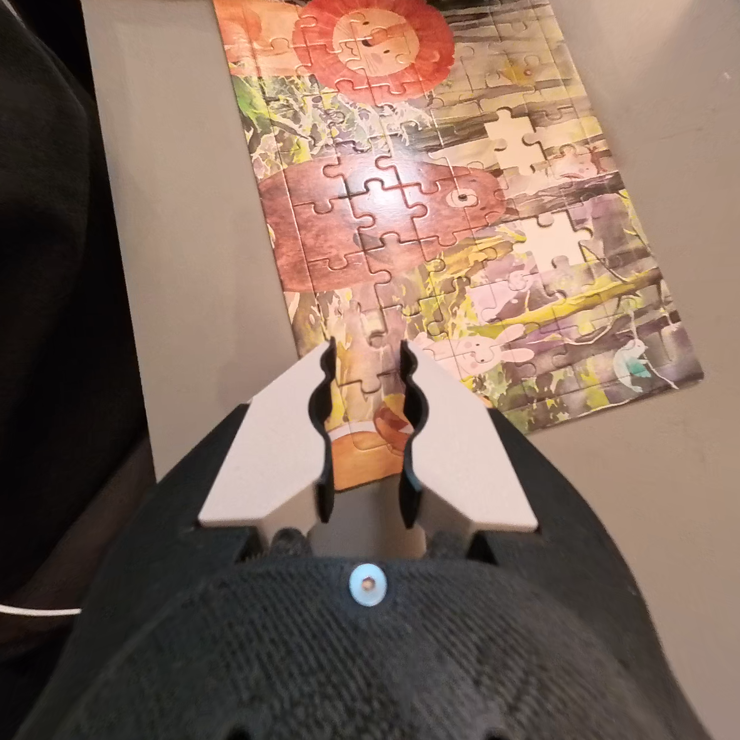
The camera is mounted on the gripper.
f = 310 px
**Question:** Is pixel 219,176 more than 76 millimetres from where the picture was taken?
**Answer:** yes

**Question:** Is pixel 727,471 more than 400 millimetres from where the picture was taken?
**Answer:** no

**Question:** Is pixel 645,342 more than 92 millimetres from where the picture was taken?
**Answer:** yes

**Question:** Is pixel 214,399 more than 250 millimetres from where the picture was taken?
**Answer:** no

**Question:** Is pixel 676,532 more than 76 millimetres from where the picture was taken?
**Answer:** yes

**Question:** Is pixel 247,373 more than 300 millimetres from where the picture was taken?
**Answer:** no

